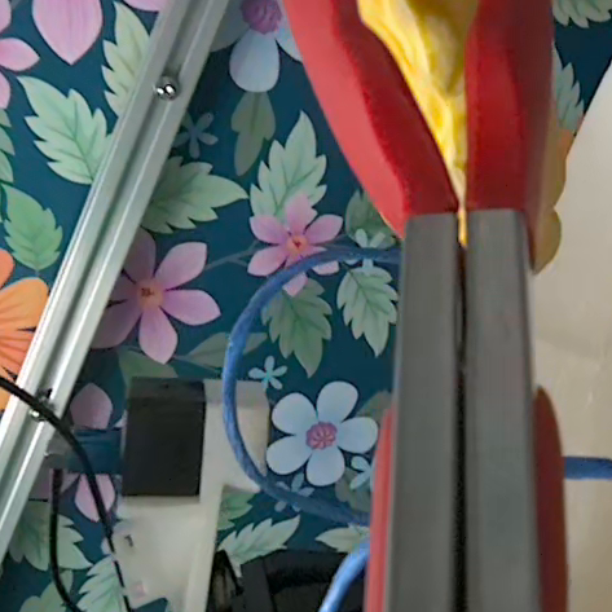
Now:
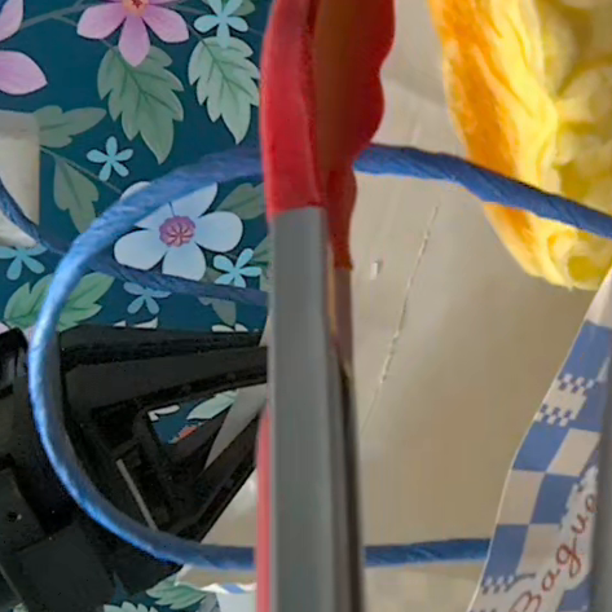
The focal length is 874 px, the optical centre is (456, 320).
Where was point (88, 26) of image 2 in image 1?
[257, 266]
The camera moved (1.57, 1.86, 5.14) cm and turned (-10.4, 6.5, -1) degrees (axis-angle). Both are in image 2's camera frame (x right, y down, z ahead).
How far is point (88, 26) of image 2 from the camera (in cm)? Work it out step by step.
Same point in image 1: (257, 266)
Lens distortion: small, but non-square pixels can throw off triangulation
Estimated depth ~ 52.4 cm
